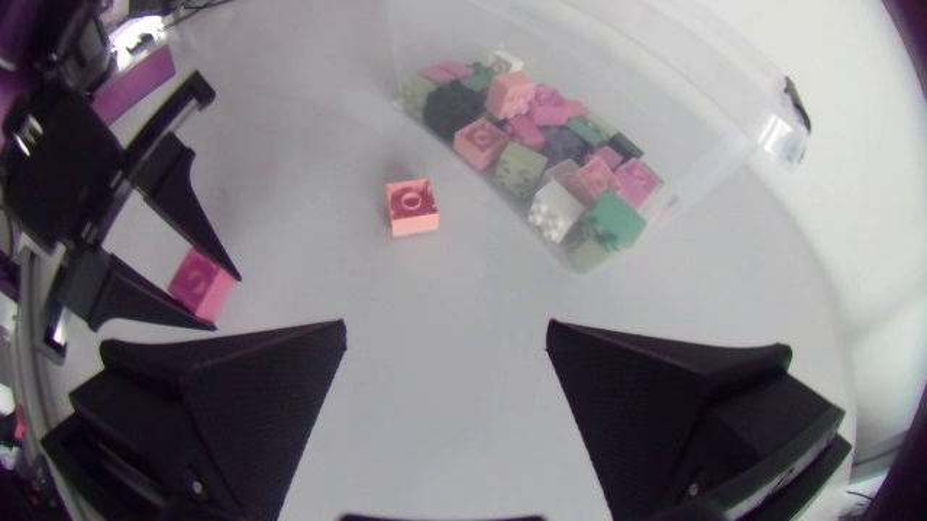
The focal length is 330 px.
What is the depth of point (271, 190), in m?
0.237
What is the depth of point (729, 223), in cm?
27.6
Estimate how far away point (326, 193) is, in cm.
24.0
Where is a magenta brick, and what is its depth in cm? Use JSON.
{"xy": [202, 282], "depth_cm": 14.4}
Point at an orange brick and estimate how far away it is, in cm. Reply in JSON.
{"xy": [413, 206], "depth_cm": 22.1}
